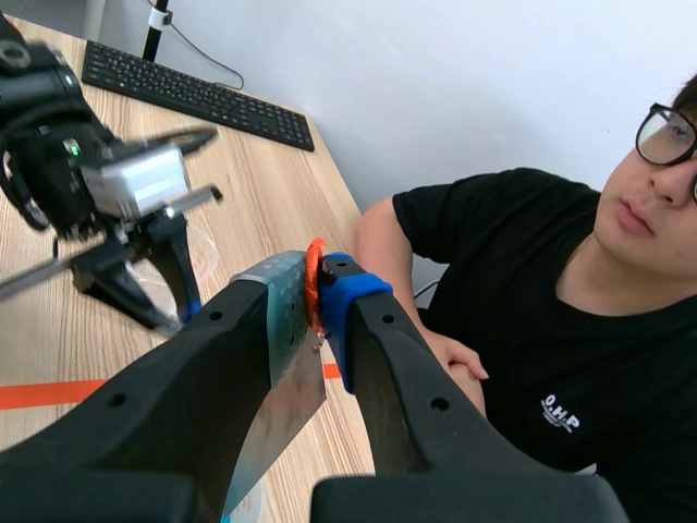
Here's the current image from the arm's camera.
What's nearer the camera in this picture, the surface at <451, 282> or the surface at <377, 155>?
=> the surface at <451, 282>
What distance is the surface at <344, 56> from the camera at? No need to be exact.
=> 901mm
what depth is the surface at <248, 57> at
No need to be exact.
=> 964mm
